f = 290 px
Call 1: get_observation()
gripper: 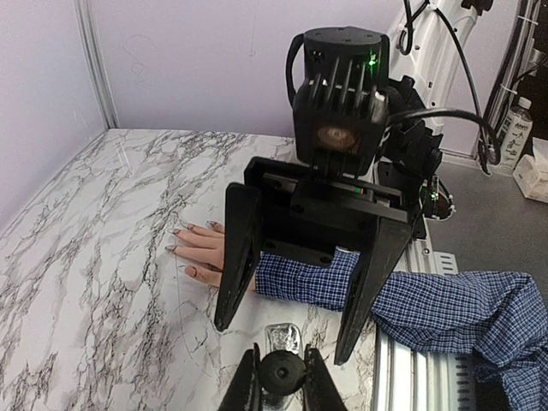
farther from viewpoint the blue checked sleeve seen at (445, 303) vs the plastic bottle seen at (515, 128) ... plastic bottle
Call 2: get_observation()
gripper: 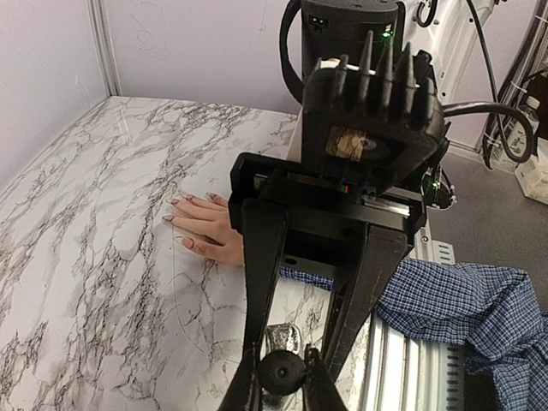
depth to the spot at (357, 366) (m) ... 0.274
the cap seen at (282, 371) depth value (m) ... 0.077
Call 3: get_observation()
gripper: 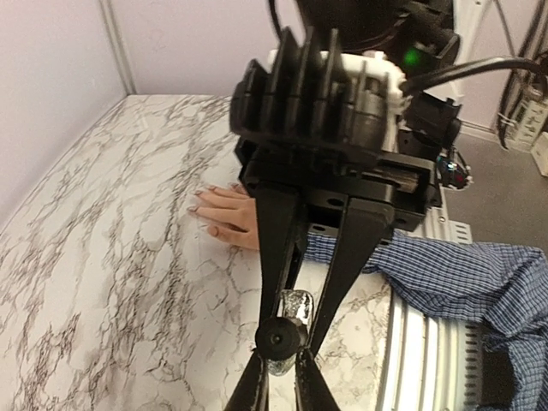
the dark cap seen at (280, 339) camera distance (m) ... 0.084
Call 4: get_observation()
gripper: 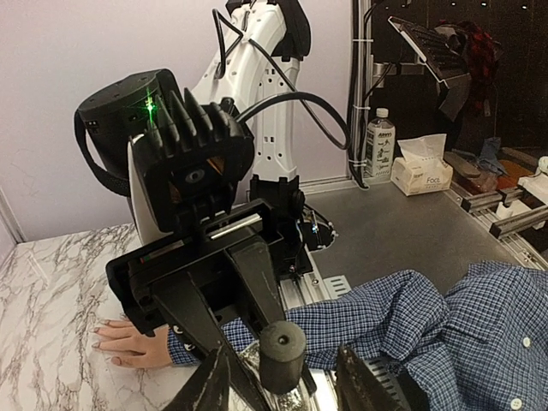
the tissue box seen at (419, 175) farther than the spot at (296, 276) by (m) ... 0.162
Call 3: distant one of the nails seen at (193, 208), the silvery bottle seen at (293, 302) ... nails
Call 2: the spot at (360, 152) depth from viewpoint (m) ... 0.079
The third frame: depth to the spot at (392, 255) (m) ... 0.307
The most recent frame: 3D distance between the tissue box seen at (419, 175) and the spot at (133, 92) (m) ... 0.657
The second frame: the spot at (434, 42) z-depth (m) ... 0.206
